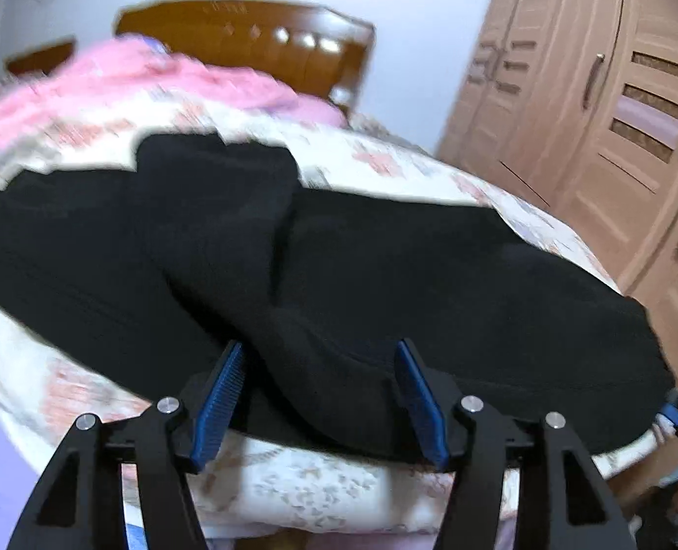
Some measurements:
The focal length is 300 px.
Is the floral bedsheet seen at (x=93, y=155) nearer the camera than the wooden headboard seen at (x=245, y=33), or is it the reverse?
the floral bedsheet

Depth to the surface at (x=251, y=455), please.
11.8 cm

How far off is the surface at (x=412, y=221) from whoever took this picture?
27.4 cm

